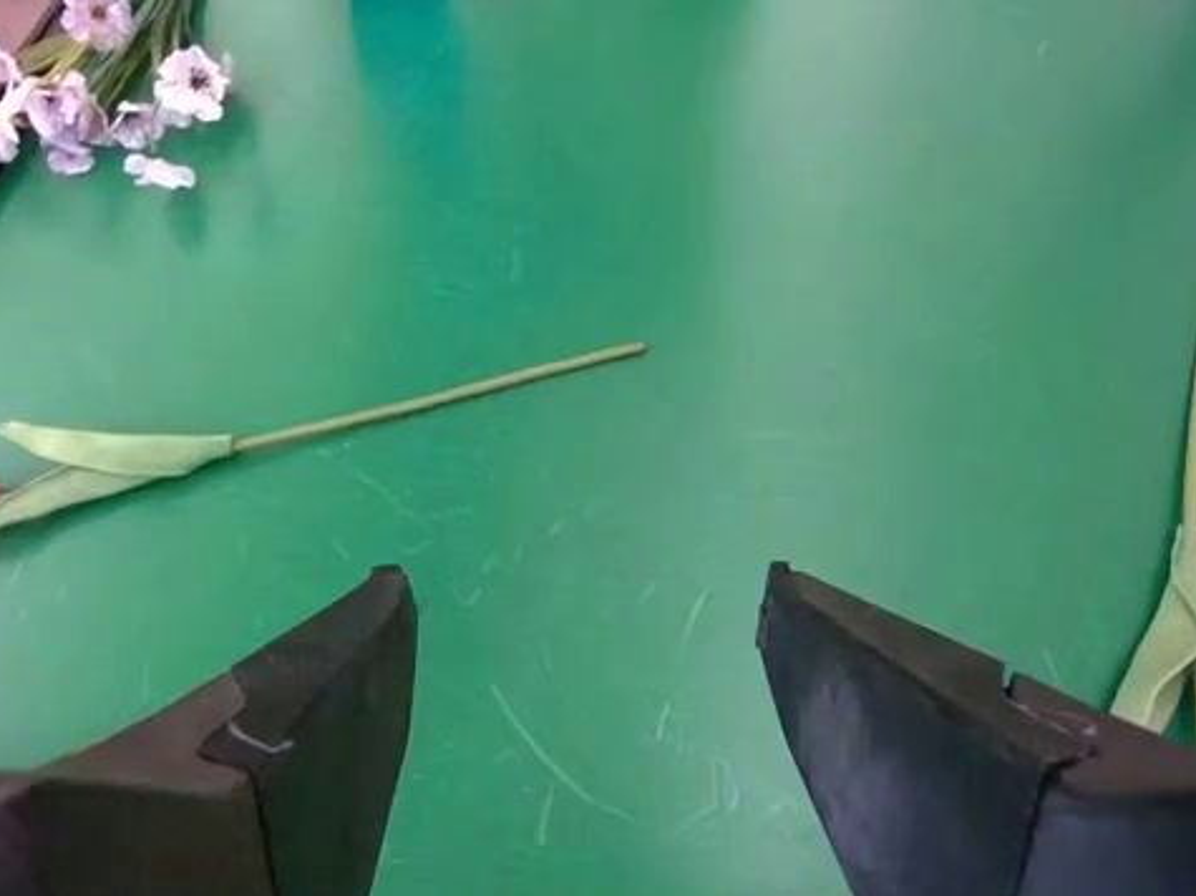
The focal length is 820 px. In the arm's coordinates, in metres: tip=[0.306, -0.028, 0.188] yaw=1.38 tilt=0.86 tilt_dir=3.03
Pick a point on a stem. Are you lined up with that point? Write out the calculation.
Stem: at (381, 414)
Going straight down, the gripper lands at: (603, 788)
Error right in the picture ≈ -0.087 m
Error up in the picture ≈ 0.152 m
Picture right, in the arm's axes = (cos(yaw), sin(yaw)) = (cos(1.38), sin(1.38)) = (0.190, 0.982)
Picture up, in the arm's axes = (-sin(yaw), cos(yaw)) = (-0.982, 0.190)
Move = error right × picture right + error up × picture up = -0.087 × (0.190, 0.982) + 0.152 × (-0.982, 0.190) = (-0.166, -0.057) m
Target = tip + move = (0.306, -0.028) + (-0.166, -0.057) = (0.140, -0.085) m
Length of the move = √((-0.166)² + (-0.057)²) = 0.176 m
Lined up (within 0.02 m)? 0.176 ≥ 0.02, so no
